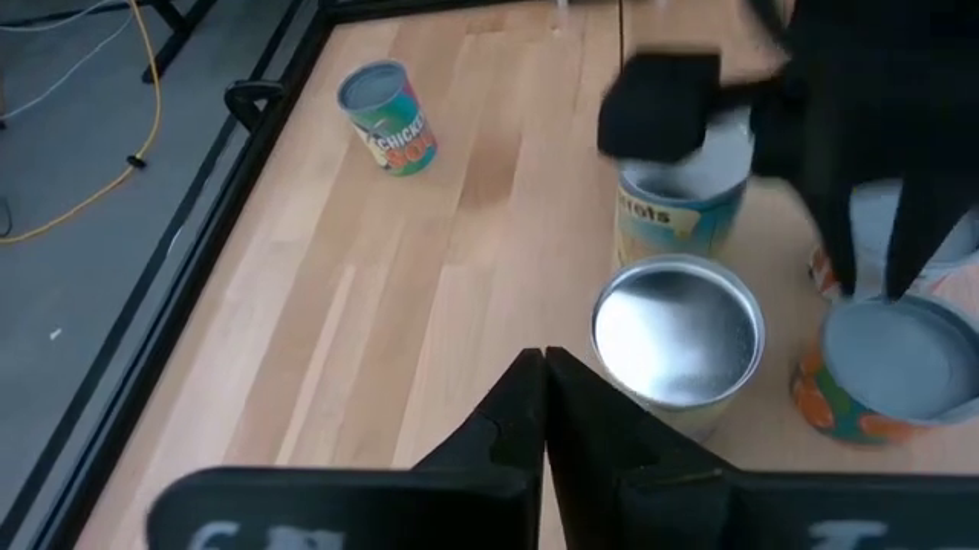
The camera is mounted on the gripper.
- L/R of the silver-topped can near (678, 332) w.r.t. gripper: right
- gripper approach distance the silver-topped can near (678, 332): 88 millimeters
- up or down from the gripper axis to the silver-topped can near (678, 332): down
